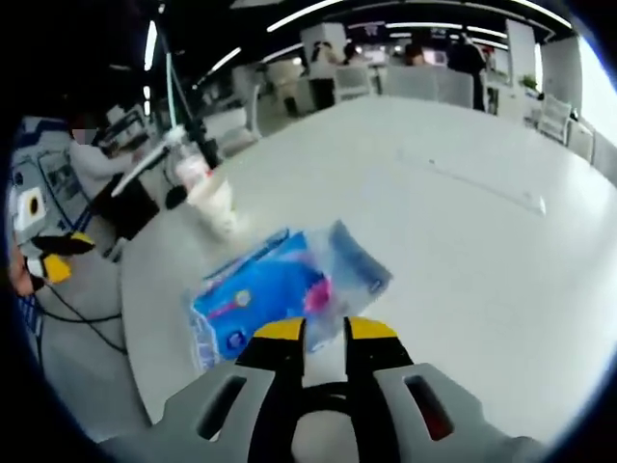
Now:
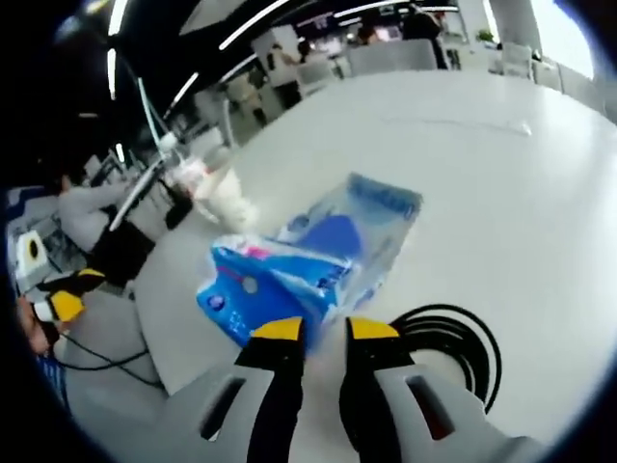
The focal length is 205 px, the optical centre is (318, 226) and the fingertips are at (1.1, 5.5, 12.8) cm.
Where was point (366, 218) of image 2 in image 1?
[334, 275]
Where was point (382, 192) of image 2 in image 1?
[356, 255]
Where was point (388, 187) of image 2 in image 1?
[362, 252]
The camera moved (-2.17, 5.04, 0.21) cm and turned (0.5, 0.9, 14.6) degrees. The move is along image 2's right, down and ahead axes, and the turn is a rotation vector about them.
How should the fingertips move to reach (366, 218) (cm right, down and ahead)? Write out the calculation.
In image 1: (334, 275)
Lens distortion: small
Without the rotation = (334, 275) rotated by (-0.5, -0.9, -14.6) degrees = (343, 272)
Disparity in y = 272 - 218 = 54 px
Pixels from centre = 272 - 226 = 46 px
Depth = (focal length * move down - pixels from centre * move ahead) / disparity = (205 * 5.04 - 46 * 0.21) / 54 = (1033.2 - 9.66) / 54 = 1023.54 / 54 = 19.0 cm
Right of the camera = (x - centre x) * depth / focal length = (366 - 318) * 19.0 / 205 = 4.4 cm
Down from the camera = (y - centre y) * depth / focal length = (218 - 226) * 19.0 / 205 = -0.7 cm
From the fingertips = (right, down, depth) - fingertips = (4.4, -0.7, 19.0) - (1.1, 5.5, 12.8) = (3.3, -6.2, 6.2) cm
Would closing now pinch that exact spot? no
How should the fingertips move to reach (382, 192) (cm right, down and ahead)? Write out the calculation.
In image 1: (356, 255)
Lens distortion: small
Without the rotation = (356, 255) rotated by (-0.5, -0.9, -14.6) degrees = (359, 247)
Disparity in y = 247 - 192 = 55 px
Pixels from centre = 247 - 226 = 21 px
Depth = (focal length * move down - pixels from centre * move ahead) / disparity = (205 * 5.04 - 21 * 0.21) / 55 = (1033.2 - 4.41) / 55 = 1028.79 / 55 = 18.7 cm
Right of the camera ~ 6.1 cm
Down from the camera ~ -3.2 cm
From the fingertips = (right, down, depth) - fingertips = (6.1, -3.2, 18.7) - (1.1, 5.5, 12.8) = (5.0, -8.7, 5.9) cm
Would closing now pinch that exact spot? no
